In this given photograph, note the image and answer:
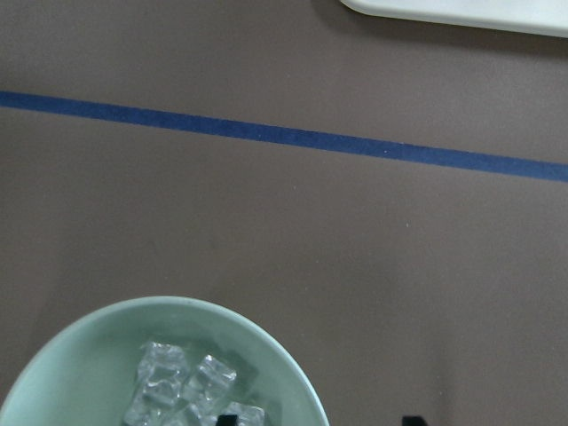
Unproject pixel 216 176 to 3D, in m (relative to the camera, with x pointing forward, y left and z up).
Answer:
(0.229, 0.039, 0.020)

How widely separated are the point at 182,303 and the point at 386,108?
0.492 ft

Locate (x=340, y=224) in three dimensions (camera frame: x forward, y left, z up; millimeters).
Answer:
(221, -30, -7)

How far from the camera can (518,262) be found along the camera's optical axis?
212mm

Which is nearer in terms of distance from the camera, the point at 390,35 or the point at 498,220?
the point at 498,220

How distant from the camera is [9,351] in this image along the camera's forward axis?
8.65 inches

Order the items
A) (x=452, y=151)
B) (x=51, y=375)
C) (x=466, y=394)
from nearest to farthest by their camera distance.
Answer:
(x=51, y=375) < (x=466, y=394) < (x=452, y=151)

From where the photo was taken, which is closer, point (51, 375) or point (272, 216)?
point (51, 375)

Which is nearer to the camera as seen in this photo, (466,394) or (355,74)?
(466,394)

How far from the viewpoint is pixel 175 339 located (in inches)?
7.87

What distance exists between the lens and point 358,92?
0.232 metres

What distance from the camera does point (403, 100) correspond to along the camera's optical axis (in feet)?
0.755

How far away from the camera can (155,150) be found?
9.20 inches

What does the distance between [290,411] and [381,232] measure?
0.099m

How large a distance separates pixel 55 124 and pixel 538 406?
0.300 metres

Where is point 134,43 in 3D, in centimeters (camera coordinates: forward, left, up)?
(24.6, 9.0, 10.1)

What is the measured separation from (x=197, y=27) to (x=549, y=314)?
25.0 centimetres

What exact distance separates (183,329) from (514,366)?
0.164 metres

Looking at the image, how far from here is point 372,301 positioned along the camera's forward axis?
0.700 ft

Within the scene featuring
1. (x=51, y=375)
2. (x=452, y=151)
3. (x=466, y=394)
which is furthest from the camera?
(x=452, y=151)

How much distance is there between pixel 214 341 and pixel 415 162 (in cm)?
14.1

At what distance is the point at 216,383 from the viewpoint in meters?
0.201

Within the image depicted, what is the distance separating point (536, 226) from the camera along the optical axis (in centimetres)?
21.5
